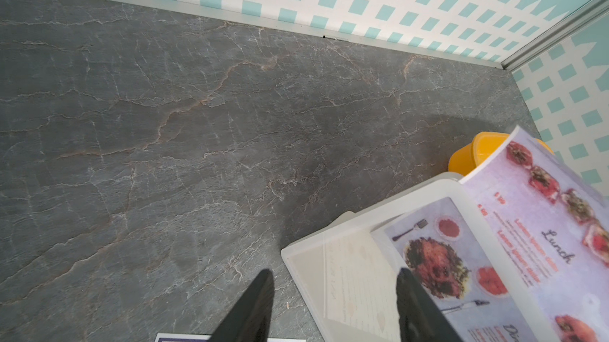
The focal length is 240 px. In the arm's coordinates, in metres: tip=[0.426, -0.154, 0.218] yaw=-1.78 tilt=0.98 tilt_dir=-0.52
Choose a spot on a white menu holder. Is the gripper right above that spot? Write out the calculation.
White menu holder: pixel (336, 299)
Where the gripper would land: (254, 274)
Error right in the image ≈ 0.068 m
Error up in the image ≈ -0.019 m
Image right, in the arm's axes = (cos(yaw), sin(yaw)) = (cos(-1.78), sin(-1.78)) = (-0.208, -0.978)
Image up, in the arm's axes = (-sin(yaw), cos(yaw)) = (0.978, -0.208)
Move = error right × image right + error up × image up = 0.068 × (-0.208, -0.978) + (-0.019) × (0.978, -0.208) = (-0.033, -0.063) m
Goal = tip + move = (0.426, -0.154) + (-0.033, -0.063) = (0.393, -0.217) m
Length of the move = √((-0.033)² + (-0.063)²) = 0.071 m
Lined up (within 0.02 m)? 0.071 ≥ 0.02, so no
